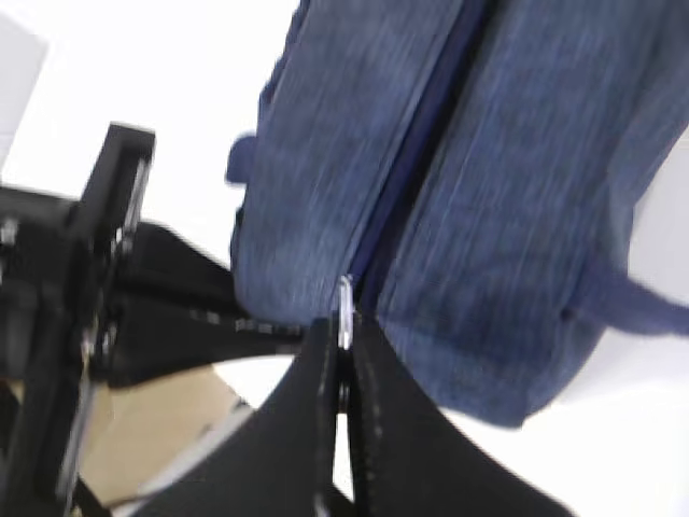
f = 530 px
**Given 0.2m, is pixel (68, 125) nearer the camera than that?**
nope

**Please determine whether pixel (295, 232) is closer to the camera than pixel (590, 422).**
yep

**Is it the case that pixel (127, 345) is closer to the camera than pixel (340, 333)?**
nope

